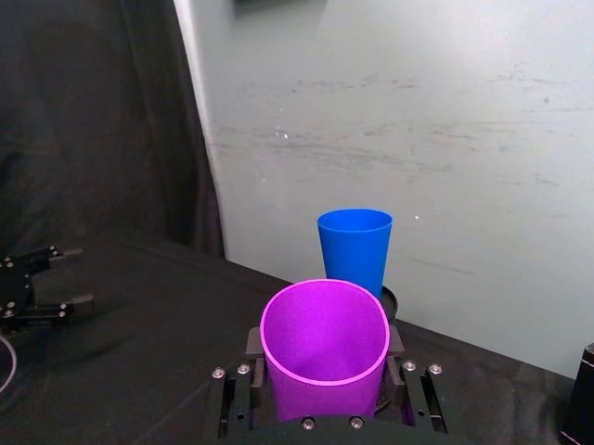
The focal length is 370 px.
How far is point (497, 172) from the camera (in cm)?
58.1
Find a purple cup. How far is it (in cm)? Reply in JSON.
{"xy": [324, 348], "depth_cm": 17.7}
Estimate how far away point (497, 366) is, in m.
0.380
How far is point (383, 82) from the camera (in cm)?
65.7
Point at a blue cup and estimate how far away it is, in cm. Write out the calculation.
Position in the image: (355, 247)
Endpoints: (321, 244), (386, 254)
Apparent span = √((386 − 321)² + (254 − 244)²) = 66 px
Physical span ≈ 5.4 cm
Depth = focal length × physical span / apparent span = 370 × 5.4 / 66 = 30.3 cm
